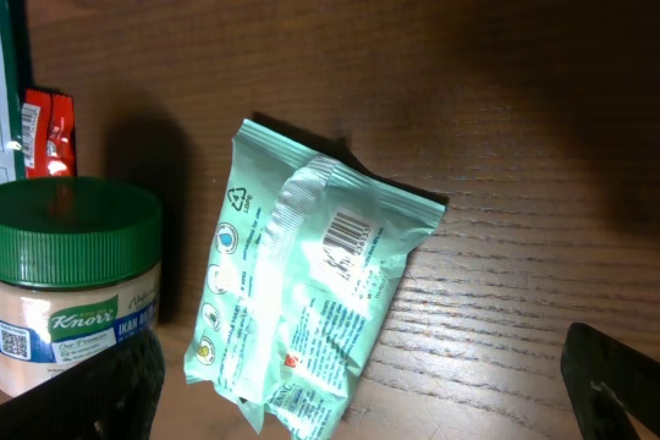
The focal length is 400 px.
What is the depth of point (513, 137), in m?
0.128
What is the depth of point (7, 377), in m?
0.161
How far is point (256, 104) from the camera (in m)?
0.161
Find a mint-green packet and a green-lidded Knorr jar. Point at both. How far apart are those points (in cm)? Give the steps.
Mint-green packet: at (319, 231), depth ≈ 14.2 cm
Green-lidded Knorr jar: at (67, 230), depth ≈ 14.6 cm
Gap across the image ≈ 9.4 cm
Depth gap = 14.6 − 14.2 = 0.4 cm
Total distance = √(gap across the image² + depth gap²) = √(9.4² + 0.4²) = 9.4 cm
